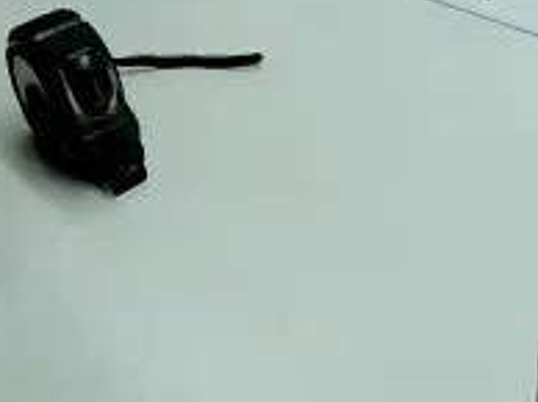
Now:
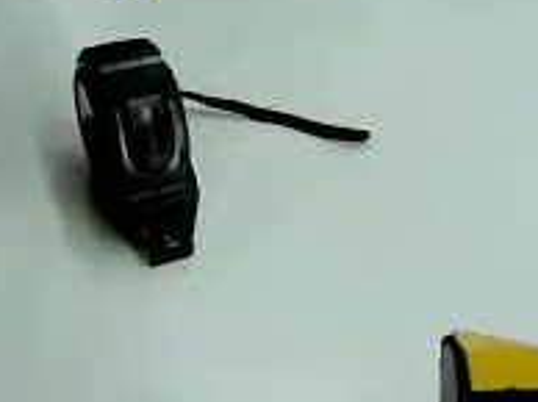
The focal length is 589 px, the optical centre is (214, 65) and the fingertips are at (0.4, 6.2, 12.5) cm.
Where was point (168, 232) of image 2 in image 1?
[121, 162]
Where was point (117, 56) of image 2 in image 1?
[45, 26]
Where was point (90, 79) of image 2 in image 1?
[26, 50]
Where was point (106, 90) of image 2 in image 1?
[44, 54]
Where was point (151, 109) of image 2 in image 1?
[88, 57]
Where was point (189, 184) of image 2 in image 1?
[129, 119]
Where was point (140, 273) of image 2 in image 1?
[104, 204]
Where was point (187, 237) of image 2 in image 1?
[139, 163]
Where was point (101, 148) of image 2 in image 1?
[47, 107]
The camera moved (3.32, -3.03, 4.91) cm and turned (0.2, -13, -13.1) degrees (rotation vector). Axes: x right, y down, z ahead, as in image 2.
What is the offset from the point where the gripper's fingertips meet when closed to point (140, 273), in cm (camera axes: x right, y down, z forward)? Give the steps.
Match in image 1: (104, 204)
Lens distortion: too large to triangulate
Estimated depth ≈ 27.0 cm
Right of the camera ≈ -3.6 cm
Down from the camera ≈ 10.0 cm
Offset = (right, down, depth) − fingertips = (-3.6, 10.0, 27.0) − (0.4, 6.2, 12.5) = (-4.0, 3.8, 14.5) cm
Between the fingers? no
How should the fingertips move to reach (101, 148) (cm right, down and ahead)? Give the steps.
Match in image 1: (47, 107)
Lens distortion: small
With the camera's turn undone = (47, 107) rotated by (-0.2, 13, 13.1) degrees = (179, 85)
Shift in x = 179 − 101 = 78 px
Pixels from centre = 179 − 214 = -35 px
Depth = (focal length × move right − pixels from centre × move ahead) / shift = (589 × 3.32 − (-35) × 4.91) / 78 = (1955.48 − (-171.85)) / 78 = 2127.33 / 78 = 27.3 cm
Right of the camera ≈ -5.4 cm
Down from the camera ≈ 3.9 cm
Offset = (right, down, depth) − fingertips = (-5.4, 3.9, 27.3) − (0.4, 6.2, 12.5) = (-5.8, -2.3, 14.8) cm
Between the fingers? no
